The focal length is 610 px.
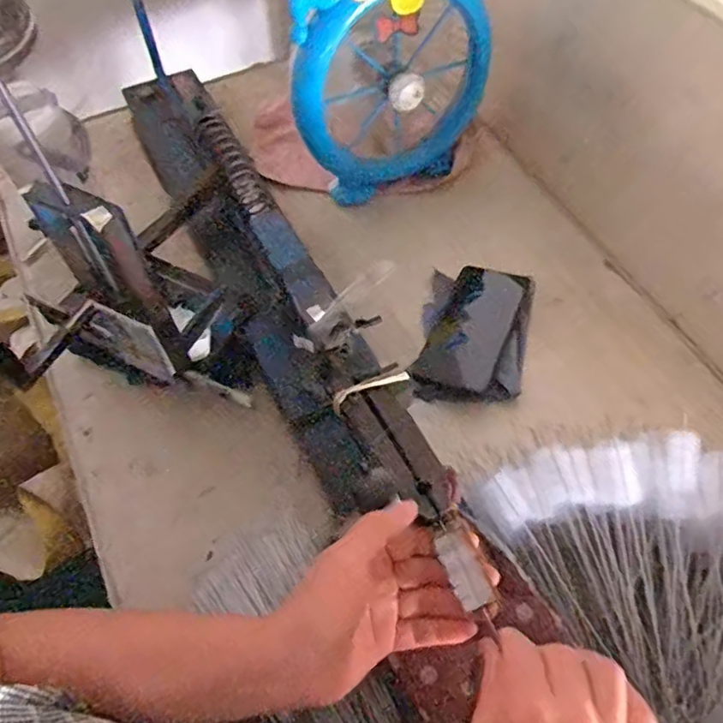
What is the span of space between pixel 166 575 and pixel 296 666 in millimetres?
231

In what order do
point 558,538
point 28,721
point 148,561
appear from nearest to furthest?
point 28,721 → point 558,538 → point 148,561

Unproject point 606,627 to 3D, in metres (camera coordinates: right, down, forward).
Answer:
(0.187, 0.203, 0.466)

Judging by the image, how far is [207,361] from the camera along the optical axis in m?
0.59

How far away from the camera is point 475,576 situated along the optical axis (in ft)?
1.22

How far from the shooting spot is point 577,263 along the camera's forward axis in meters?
0.71

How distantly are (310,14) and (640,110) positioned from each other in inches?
13.65

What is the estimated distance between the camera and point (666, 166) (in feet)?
2.02

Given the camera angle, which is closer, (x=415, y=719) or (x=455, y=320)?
(x=415, y=719)

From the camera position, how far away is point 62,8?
106.8 cm

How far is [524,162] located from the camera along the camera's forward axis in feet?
2.48

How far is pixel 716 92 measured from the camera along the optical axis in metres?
0.54

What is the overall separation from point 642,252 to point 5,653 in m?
0.67

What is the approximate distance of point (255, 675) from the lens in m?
0.33

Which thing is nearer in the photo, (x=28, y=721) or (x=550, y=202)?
(x=28, y=721)

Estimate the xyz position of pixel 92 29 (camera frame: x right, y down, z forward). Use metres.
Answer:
(-0.496, -0.611, 1.121)

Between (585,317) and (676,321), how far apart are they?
91 millimetres

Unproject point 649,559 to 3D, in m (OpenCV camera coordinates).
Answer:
(0.215, 0.148, 0.455)

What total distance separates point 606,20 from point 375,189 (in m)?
0.30

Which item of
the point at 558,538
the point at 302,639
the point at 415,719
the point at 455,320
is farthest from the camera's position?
the point at 455,320

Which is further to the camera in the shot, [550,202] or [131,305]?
[550,202]

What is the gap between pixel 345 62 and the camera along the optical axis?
0.63 meters

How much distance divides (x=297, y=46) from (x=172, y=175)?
0.843 feet
